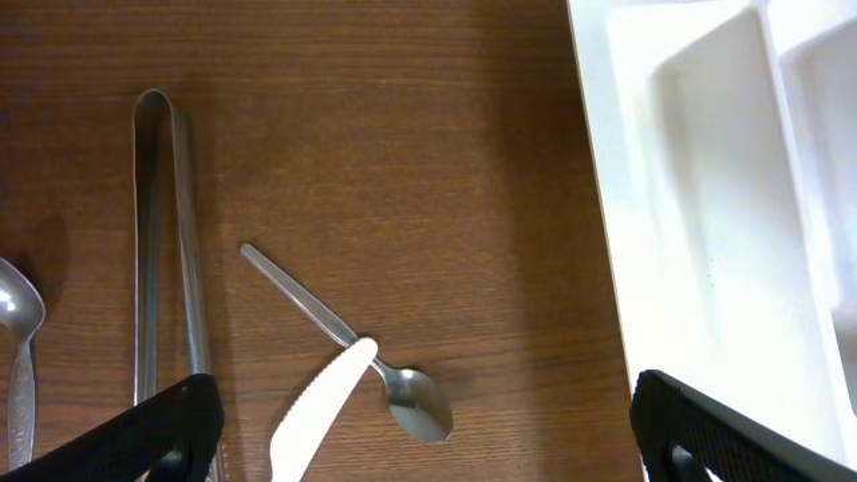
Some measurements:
Q1. pointing at the white knife at x=322, y=410: required horizontal and vertical move
Report lengths in cm.
A1. 5.4 cm to the left, 10.0 cm down

Q2. How far ahead along the tool axis is the white knife at x=322, y=410 from the TCP (cm)?
A2. 8.8 cm

